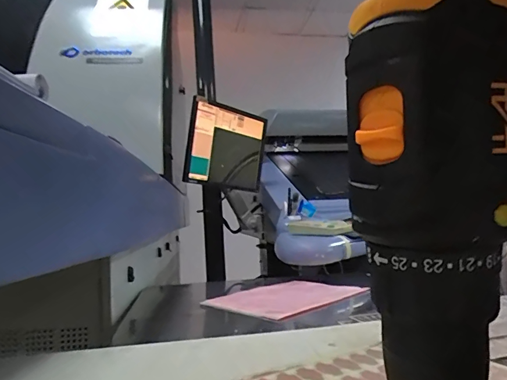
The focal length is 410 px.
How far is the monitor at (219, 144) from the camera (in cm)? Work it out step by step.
Edges: (231, 106), (219, 185)
True size ≈ 30.5 cm
Size in pixels = √((231 - 219)² + (185 - 106)²) = 80 px
Distance = focal length × true size / size in pixels = 410 × 30.5 / 80 = 156.3 cm
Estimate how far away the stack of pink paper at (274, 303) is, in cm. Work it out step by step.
Edges: (201, 304), (368, 289)
True size ≈ 35.4 cm
Size in pixels = √((368 - 201)² + (304 - 289)²) = 168 px
Distance = focal length × true size / size in pixels = 410 × 35.4 / 168 = 86.4 cm
